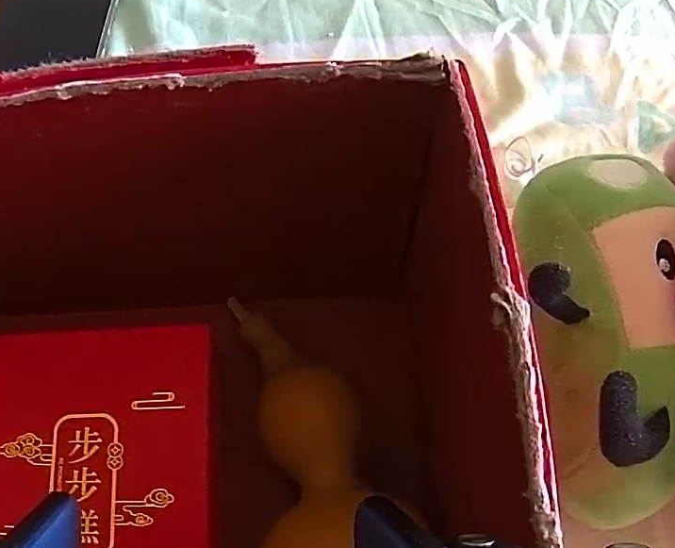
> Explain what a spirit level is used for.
A spirit level is used to check whether a surface is perfectly horizontal or vertical.
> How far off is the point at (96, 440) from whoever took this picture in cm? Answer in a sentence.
The camera is 20.3 cm from the point at (96, 440).
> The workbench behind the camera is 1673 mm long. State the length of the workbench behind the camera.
The workbench is 1673 mm long.
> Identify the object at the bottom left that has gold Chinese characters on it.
It is a red package with gold lettering and cloud designs.
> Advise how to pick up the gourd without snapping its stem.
Grip its rounded body gently.
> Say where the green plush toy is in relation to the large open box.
The green plush toy is next to the open box, on its right side.
